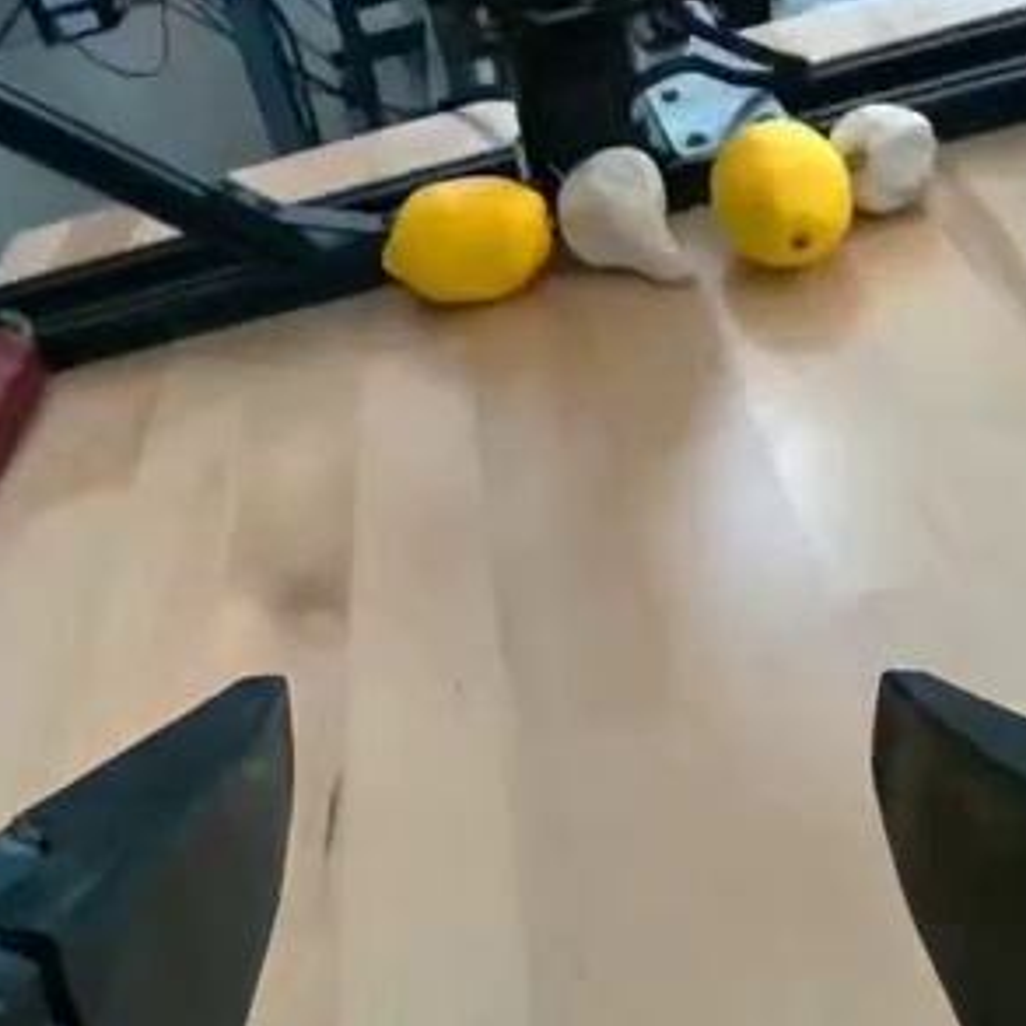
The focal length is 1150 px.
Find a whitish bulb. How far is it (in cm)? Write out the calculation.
Position in the image: (618, 232)
Edge pixels: (597, 155), (630, 269)
Size in pixels = sqrt((630 - 597)^2 + (269 - 155)^2) = 119 px
Physical size: about 4.9 cm
Distance from the camera = focal length * physical size / size in pixels = 1150 * 4.9 / 119 = 47.4 cm
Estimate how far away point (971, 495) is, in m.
0.33
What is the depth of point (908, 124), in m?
0.44
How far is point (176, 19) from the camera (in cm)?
191.6
